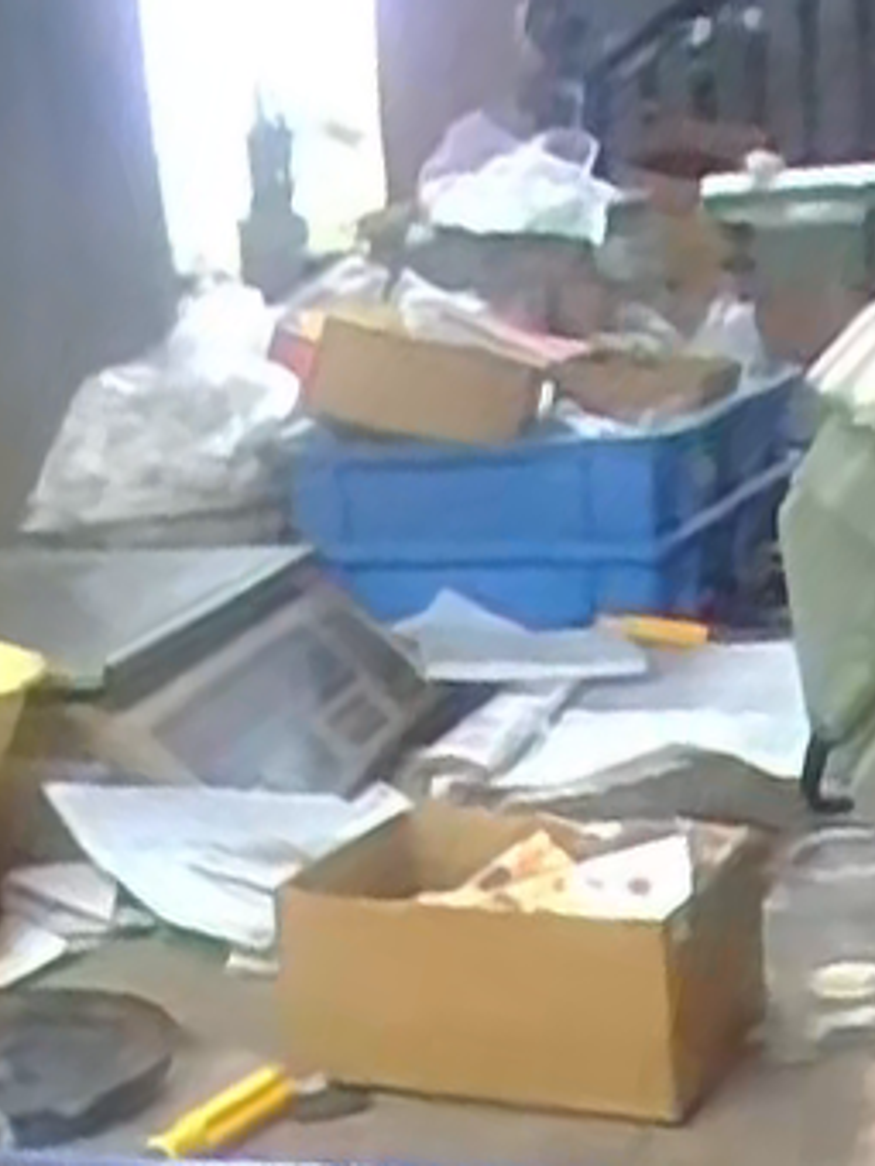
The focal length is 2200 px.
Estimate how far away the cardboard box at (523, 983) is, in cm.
79.7
